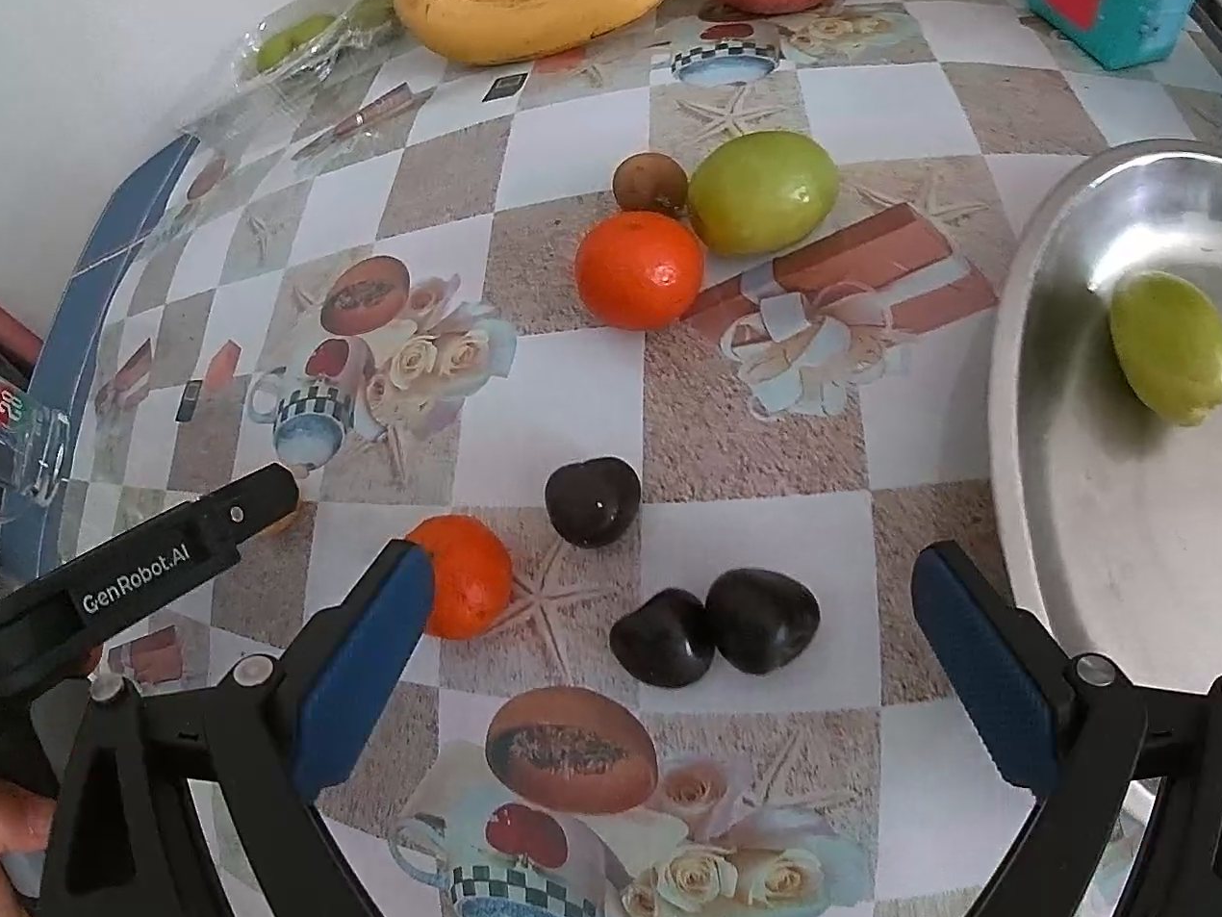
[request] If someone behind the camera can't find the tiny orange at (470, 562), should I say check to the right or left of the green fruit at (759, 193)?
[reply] left
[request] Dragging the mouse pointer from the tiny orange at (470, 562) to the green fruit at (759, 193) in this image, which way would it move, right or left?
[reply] right
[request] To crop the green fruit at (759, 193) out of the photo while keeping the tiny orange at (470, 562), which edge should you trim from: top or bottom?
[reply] top
